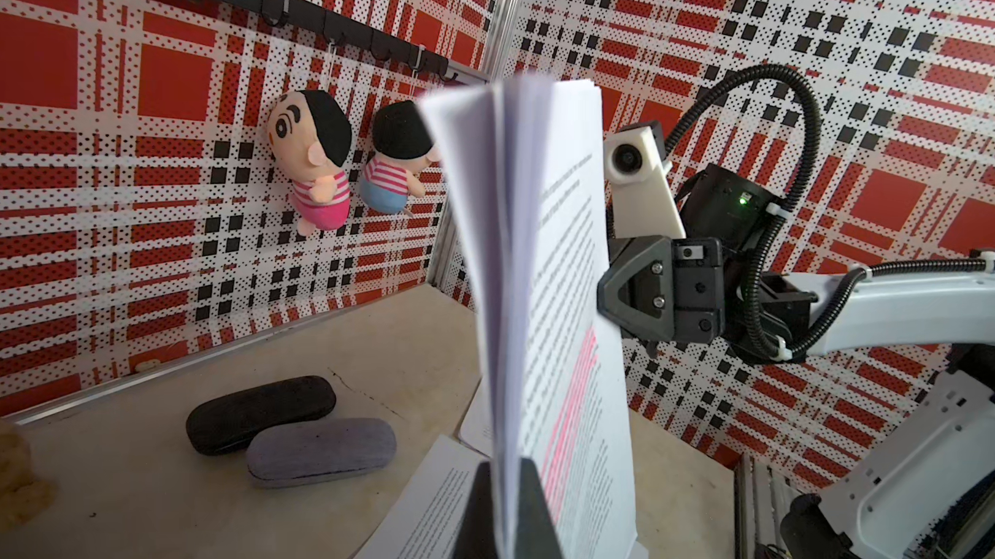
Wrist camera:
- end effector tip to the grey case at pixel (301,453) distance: 449 millimeters
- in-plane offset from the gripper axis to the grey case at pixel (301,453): 220 millimeters to the left / 304 millimeters down
